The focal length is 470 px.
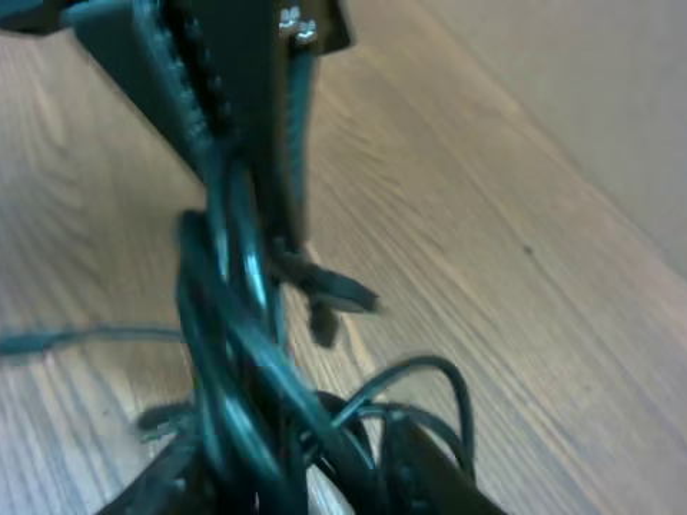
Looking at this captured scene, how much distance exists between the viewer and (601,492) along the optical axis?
339 millimetres

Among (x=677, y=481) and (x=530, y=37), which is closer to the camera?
(x=677, y=481)

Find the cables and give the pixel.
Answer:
(239, 358)

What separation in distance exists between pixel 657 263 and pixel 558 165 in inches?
5.90

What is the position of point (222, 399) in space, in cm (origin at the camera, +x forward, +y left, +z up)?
(7.6, 2.0, -2.4)

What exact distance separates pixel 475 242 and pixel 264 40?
37.9 centimetres

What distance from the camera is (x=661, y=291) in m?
0.484

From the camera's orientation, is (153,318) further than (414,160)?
No

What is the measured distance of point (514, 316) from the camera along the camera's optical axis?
40.9 cm

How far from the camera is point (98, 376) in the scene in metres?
0.285

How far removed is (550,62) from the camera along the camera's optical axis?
0.577 meters

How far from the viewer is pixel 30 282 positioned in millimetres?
307

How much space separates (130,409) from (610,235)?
0.492 meters

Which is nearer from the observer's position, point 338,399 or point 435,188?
point 338,399

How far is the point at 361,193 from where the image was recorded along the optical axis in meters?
0.444

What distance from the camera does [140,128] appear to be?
41.5 centimetres

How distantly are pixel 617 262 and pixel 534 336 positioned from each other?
0.521 feet

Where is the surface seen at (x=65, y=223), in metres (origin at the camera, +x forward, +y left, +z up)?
(0.339, 0.212, 0.026)
